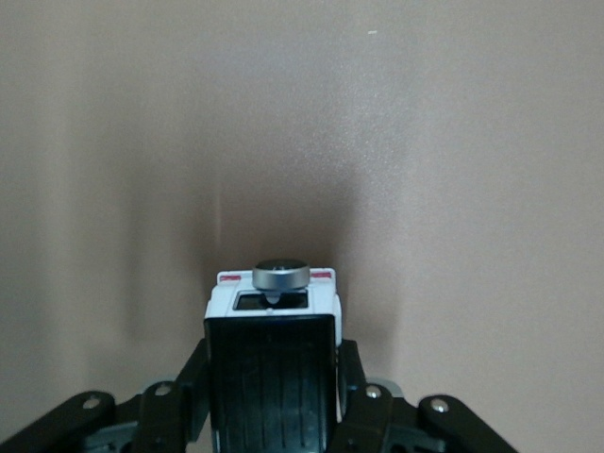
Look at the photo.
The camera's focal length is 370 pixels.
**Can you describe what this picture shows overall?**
A mechanical device with black jointed arms reaches in from the bottom of the view, with a white and black part at its center. Behind it is a plain beige-grey surface with soft shadows and a slight sheen. Little else is in view.

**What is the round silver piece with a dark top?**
It looks like a knob or cap, though its exact purpose isn't clear.

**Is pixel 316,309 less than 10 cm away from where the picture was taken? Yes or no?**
No

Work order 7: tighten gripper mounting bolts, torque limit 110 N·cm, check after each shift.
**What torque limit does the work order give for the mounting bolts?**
The work order gives a torque limit of 110 N·cm.

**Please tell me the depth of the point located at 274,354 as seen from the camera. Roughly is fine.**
Around 13 cm

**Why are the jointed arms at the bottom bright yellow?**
The jointed arms aren't yellow; they are black.

